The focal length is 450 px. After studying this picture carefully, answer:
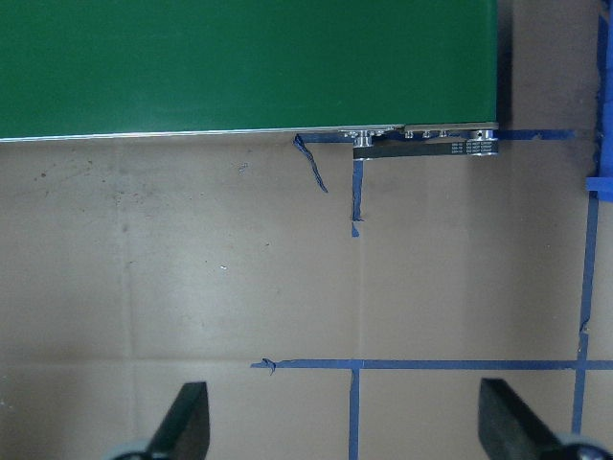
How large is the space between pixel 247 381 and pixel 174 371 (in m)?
0.081

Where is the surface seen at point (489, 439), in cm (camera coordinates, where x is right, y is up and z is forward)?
(5.6, -6.5, 13.7)

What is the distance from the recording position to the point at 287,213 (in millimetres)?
463

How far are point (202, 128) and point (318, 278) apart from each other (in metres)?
0.192

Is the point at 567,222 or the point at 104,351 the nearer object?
the point at 567,222

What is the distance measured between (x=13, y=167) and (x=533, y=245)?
54.8 cm

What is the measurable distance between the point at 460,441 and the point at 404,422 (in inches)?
2.54

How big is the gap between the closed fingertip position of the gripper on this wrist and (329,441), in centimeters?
37.5

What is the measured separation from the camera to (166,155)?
0.461 m

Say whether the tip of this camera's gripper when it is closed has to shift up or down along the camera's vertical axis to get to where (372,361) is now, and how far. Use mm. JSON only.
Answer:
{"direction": "down", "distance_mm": 84}

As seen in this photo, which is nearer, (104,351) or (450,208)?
(450,208)

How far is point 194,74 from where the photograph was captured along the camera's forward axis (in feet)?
1.260

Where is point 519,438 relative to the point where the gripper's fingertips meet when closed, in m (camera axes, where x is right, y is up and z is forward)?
(0.044, 0.003, -0.043)

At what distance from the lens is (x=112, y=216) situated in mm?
471

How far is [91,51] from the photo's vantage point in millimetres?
386

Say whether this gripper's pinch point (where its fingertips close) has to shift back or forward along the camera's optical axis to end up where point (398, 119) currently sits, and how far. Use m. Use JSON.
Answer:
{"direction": "forward", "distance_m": 0.218}

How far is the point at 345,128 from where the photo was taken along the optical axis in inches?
15.12

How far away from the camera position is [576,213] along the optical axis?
0.452 m

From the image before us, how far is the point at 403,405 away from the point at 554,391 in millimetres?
161

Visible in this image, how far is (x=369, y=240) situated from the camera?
464mm

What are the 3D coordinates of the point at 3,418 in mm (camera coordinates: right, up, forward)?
(-348, -215, 504)

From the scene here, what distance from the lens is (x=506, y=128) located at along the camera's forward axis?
0.444 m

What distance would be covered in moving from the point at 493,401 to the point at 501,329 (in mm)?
370

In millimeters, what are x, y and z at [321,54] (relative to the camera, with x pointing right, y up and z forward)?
(11, 149, 378)
